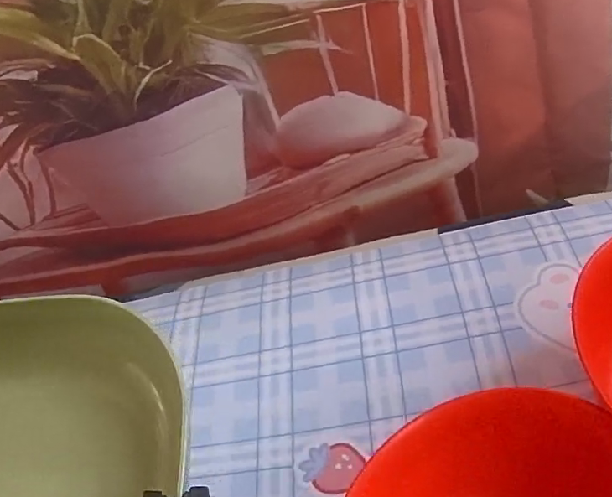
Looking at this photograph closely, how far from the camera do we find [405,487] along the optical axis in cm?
20.4

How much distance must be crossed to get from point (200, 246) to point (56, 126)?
13.7cm

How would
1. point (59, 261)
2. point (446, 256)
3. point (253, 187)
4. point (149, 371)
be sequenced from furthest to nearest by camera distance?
point (59, 261) > point (253, 187) > point (446, 256) > point (149, 371)

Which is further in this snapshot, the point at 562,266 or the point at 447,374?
the point at 562,266

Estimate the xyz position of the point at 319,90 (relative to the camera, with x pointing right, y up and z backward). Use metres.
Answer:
(0.011, 0.100, -0.395)

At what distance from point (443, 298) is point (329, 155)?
0.156 m

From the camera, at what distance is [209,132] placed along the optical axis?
39.9cm

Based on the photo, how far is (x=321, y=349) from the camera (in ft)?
0.991

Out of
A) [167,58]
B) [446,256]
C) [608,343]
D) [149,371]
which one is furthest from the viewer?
[167,58]

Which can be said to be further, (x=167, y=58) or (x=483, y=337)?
(x=167, y=58)

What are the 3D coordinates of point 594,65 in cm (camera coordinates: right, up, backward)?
(20.3, 13.1, -39.2)

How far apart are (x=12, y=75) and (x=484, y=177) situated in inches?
12.98

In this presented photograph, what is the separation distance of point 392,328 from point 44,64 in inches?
9.89

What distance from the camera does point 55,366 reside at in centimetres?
18.3

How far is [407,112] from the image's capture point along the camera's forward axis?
415mm

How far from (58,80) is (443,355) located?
0.270m

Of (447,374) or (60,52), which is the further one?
(60,52)

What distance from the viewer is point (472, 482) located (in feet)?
0.694

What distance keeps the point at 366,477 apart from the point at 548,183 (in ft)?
1.122

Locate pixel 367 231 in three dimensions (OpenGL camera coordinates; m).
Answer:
(0.046, 0.013, -0.472)

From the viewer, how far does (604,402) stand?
188 mm

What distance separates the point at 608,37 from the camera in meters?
0.375

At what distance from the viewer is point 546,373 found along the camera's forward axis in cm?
26.0
